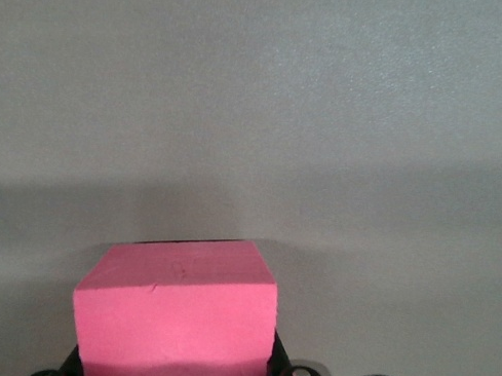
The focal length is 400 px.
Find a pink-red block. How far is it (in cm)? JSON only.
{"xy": [176, 318], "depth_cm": 11.5}
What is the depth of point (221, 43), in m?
0.174
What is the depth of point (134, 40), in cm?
17.3
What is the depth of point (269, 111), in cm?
17.8
